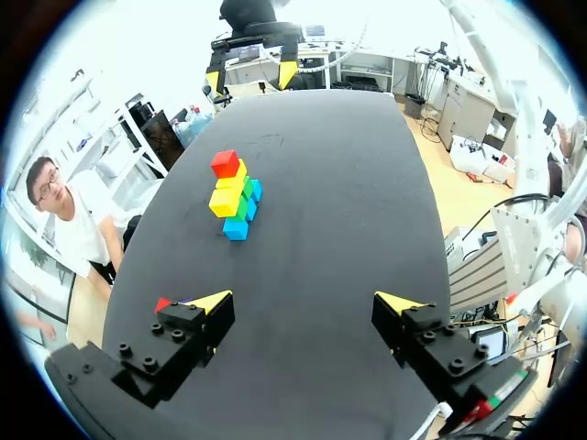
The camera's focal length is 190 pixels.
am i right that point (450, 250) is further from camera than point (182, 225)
Yes
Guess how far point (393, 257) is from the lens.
27 cm
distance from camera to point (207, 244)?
32 cm
